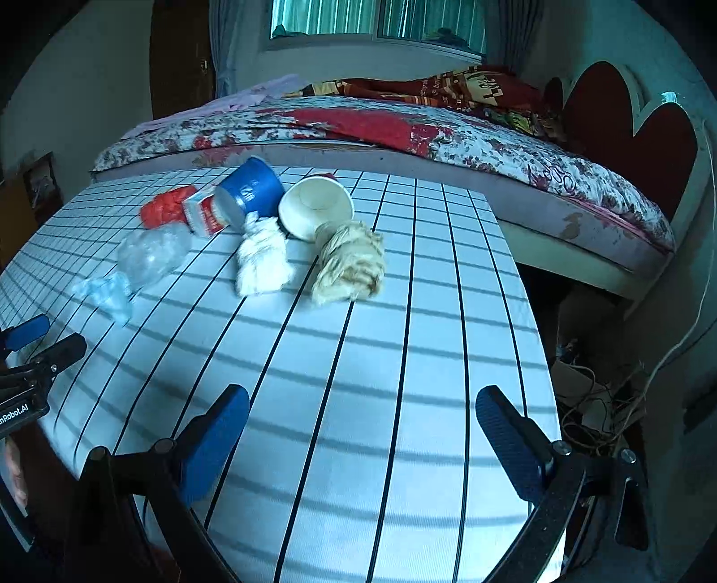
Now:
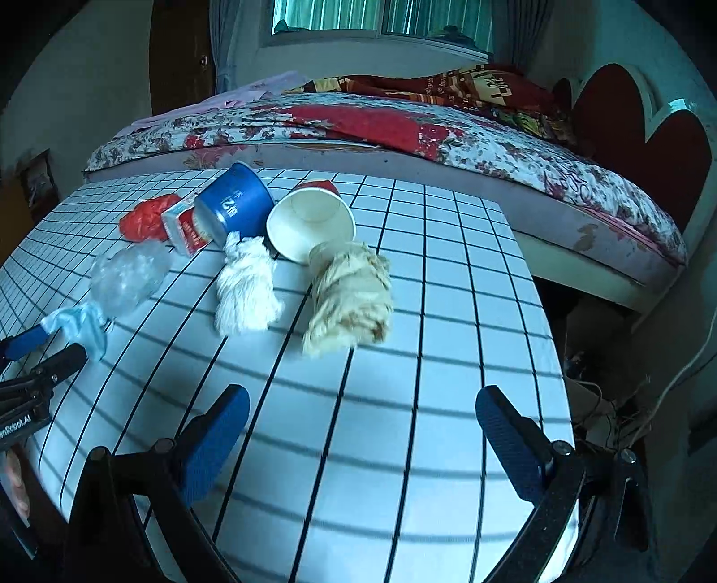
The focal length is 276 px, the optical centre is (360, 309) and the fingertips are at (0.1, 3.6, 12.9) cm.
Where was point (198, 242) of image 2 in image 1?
[216, 226]
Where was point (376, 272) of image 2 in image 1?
[371, 241]
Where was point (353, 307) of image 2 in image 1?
[352, 263]
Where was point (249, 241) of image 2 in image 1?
[265, 220]
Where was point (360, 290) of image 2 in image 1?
[358, 252]
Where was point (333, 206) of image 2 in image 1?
[335, 195]
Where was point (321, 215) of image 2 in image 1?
[324, 204]
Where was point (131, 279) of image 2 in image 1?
[159, 253]
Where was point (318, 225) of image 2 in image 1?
[322, 212]
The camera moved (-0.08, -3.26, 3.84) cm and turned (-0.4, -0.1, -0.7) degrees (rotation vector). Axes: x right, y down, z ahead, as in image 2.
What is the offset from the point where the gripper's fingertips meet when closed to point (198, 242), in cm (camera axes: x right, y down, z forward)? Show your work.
Match in image 1: (216, 226)
Lens distortion: too large to triangulate
Depth ≈ 24.3 cm
Right of the camera ≈ -16.7 cm
Down from the camera ≈ -6.8 cm
From the fingertips = (right, down, depth) - fingertips = (-16.7, -6.8, 24.3) - (0.1, 3.6, 12.9) = (-16.8, -10.4, 11.4) cm
Would closing now pinch that exact spot? no
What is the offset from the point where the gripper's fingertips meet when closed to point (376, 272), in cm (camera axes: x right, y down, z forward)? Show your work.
Match in image 1: (371, 241)
Lens distortion: small
With the camera's turn undone = (371, 241) rotated by (0.4, 0.1, 0.7) degrees = (372, 239)
Disparity in y = 239 - 272 = -33 px
Pixels from centre = 239 - 309 = -70 px
Depth = (focal length × move down - pixels from centre × move ahead) / disparity = (276 × (-3.26) - (-70) × 3.84) / (-33) = (-899.76 - (-268.8)) / (-33) = -630.96 / (-33) = 19.1 cm
Right of the camera = (x - centre x) × depth / focal length = (376 - 360) × 19.1 / 276 = 1.1 cm
Down from the camera = (y - centre y) × depth / focal length = (272 - 309) × 19.1 / 276 = -2.6 cm
From the fingertips = (right, down, depth) - fingertips = (1.1, -2.6, 19.1) - (0.1, 3.6, 12.9) = (1.0, -6.2, 6.2) cm
Would closing now pinch that exact spot? no
